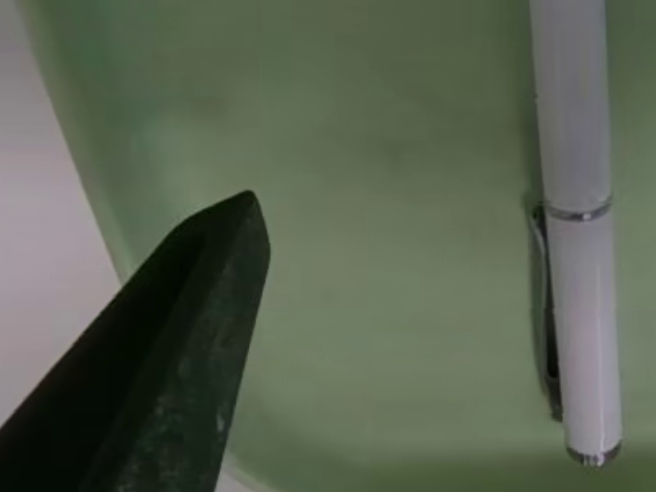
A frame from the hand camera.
Question: I need to know which of the point at [151, 261] and the point at [243, 136] is farther from the camera.
A. the point at [151, 261]
B. the point at [243, 136]
Answer: B. the point at [243, 136]

Question: The point at [448, 166]: less than 70 millimeters from camera?
A. Yes
B. No
Answer: B. No

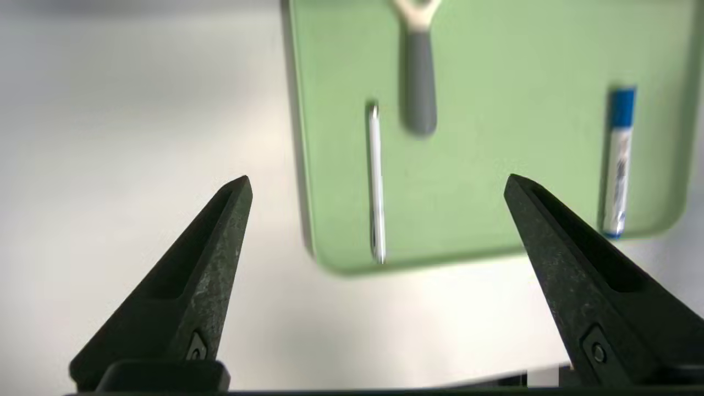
Question: The point at [415, 249]: less than 800 millimeters from camera?
A. Yes
B. No
Answer: A. Yes

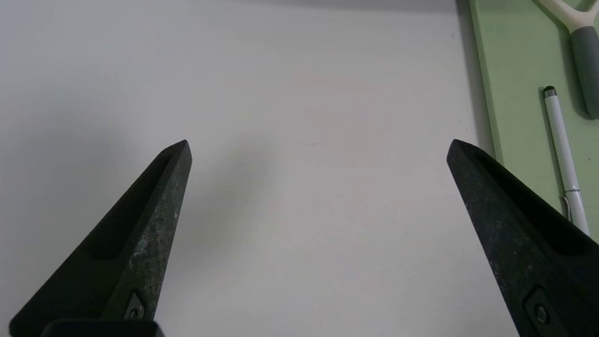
Question: The point at [252, 16]: less than 100 millimeters from camera?
A. No
B. Yes
Answer: A. No

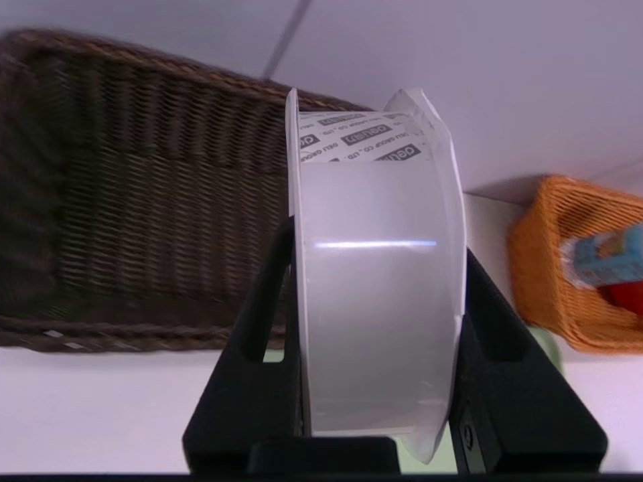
Question: The point at [91, 23]: less than 160 millimeters from camera?
A. No
B. Yes
Answer: A. No

